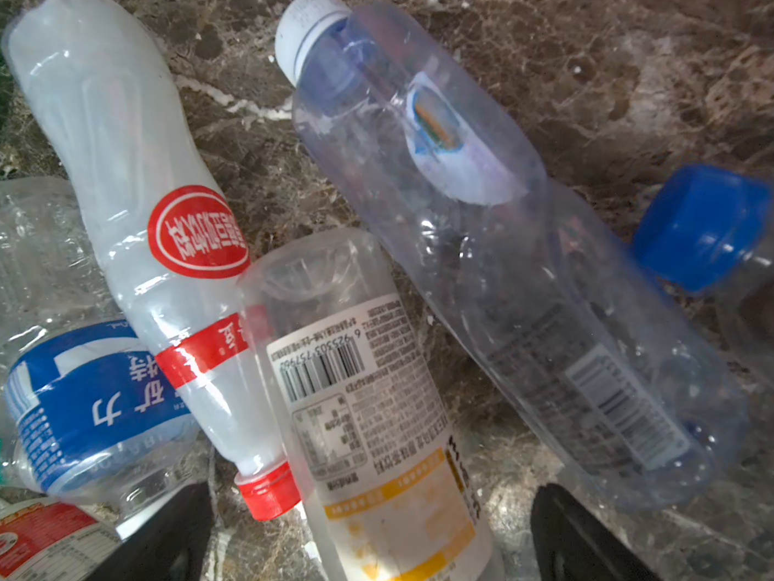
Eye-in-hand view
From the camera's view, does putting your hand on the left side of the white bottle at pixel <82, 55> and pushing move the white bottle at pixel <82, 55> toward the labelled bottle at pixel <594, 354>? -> Yes.
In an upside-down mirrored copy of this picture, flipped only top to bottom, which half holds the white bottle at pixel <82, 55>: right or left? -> Left.
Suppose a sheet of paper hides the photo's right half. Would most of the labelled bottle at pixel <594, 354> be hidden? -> Yes.
